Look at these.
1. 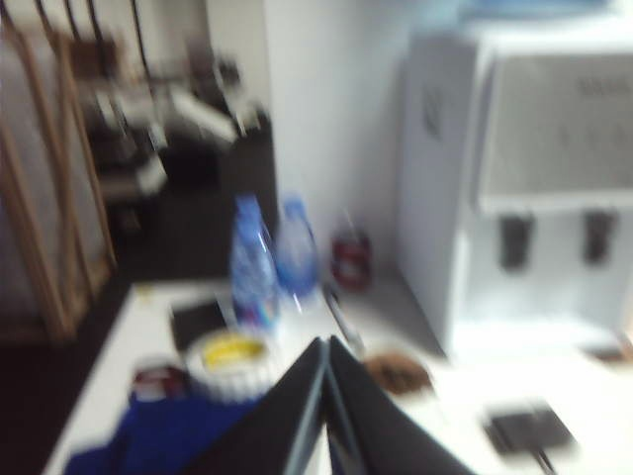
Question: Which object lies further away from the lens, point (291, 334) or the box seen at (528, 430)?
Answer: For point (291, 334) versus the box seen at (528, 430), the deeper object is point (291, 334).

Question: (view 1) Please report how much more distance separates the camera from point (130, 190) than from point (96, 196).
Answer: From the camera, point (130, 190) is more distant than point (96, 196) by 51.3 cm.

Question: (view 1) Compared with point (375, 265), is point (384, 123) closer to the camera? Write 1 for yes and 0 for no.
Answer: 1

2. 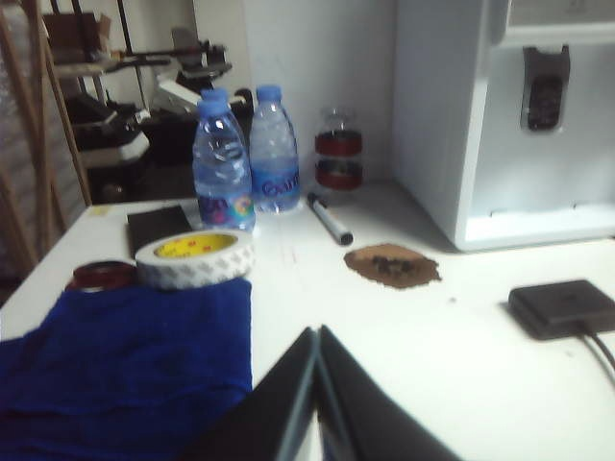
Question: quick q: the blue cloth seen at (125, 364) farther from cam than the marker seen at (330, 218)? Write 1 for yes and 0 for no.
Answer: 0

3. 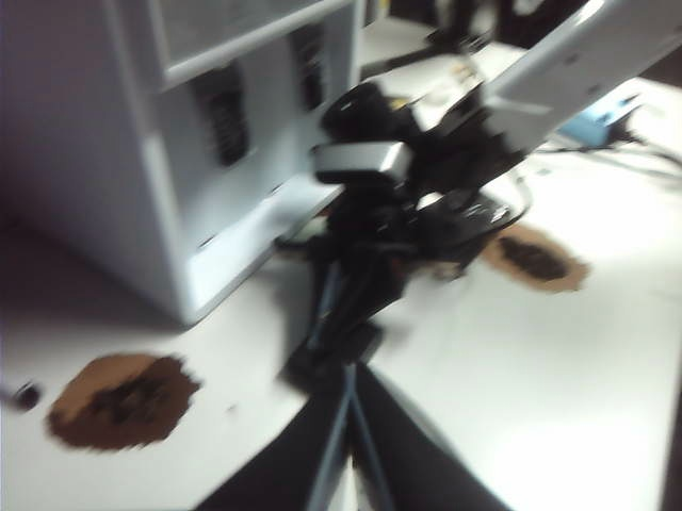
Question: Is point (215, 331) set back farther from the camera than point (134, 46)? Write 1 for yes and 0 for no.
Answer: 1

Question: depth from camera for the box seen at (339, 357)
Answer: The box seen at (339, 357) sits 37.1 cm from the camera.

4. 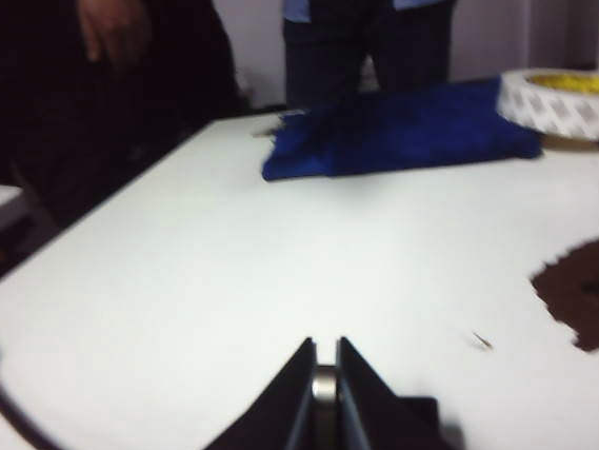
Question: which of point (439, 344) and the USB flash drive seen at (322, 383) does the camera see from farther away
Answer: Ranking point (439, 344) and the USB flash drive seen at (322, 383) by depth, the farther comes out as point (439, 344).

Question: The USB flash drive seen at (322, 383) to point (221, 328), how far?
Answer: The segment joining the USB flash drive seen at (322, 383) and point (221, 328) has a length of 13.9 cm.

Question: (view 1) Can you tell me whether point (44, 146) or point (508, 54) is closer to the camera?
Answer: Weighing point (44, 146) against point (508, 54) for camera distance, the nearer is point (508, 54).

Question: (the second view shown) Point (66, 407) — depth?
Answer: In camera coordinates, point (66, 407) has a depth of 29.5 cm.

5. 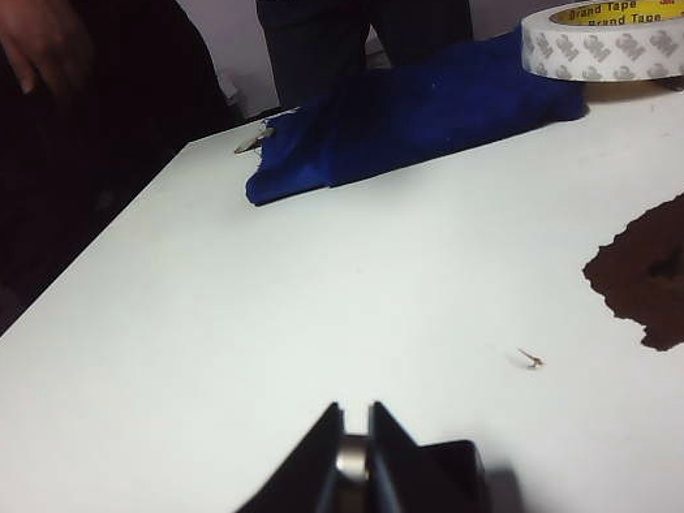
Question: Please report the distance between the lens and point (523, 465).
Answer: From the viewpoint of this photo, point (523, 465) is 15.1 cm away.

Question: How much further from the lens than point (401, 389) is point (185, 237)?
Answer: The difference in camera distance, point (185, 237) minus point (401, 389), is 18.2 cm.

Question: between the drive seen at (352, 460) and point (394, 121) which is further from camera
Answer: Of the drive seen at (352, 460) and point (394, 121), the one with the larger depth is point (394, 121).

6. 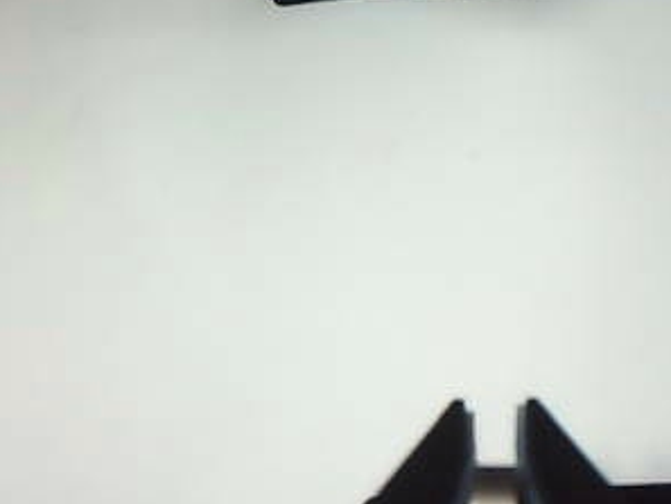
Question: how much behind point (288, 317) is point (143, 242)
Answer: Relative to the camera, point (143, 242) is deeper than point (288, 317) by 3.8 cm.

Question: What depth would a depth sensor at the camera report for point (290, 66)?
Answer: Point (290, 66) appears at a camera distance of 31.9 cm.

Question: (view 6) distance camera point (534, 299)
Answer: Measured from the camera, point (534, 299) is 20.8 cm away.

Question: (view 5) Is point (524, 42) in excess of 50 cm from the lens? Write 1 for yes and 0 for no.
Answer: 0

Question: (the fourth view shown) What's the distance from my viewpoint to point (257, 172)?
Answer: Point (257, 172) appears at a camera distance of 39.9 cm.

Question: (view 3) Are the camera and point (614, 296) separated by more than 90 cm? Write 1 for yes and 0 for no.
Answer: 0

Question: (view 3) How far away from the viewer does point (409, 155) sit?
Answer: The camera is separated from point (409, 155) by 35.0 cm.

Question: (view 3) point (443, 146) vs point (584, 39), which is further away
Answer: For point (443, 146) versus point (584, 39), the deeper object is point (443, 146).

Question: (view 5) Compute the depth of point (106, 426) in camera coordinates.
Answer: The depth of point (106, 426) is 22.5 cm.

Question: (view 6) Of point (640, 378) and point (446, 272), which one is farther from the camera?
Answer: Of point (446, 272) and point (640, 378), the more remote from the camera is point (446, 272).

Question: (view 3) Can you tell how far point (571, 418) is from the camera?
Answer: Measured from the camera, point (571, 418) is 36.7 cm away.

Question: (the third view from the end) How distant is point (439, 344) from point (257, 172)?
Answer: As the crow flies, point (257, 172) to point (439, 344) is 25.0 cm.

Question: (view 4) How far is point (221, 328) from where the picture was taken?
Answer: The camera is separated from point (221, 328) by 21.7 cm.

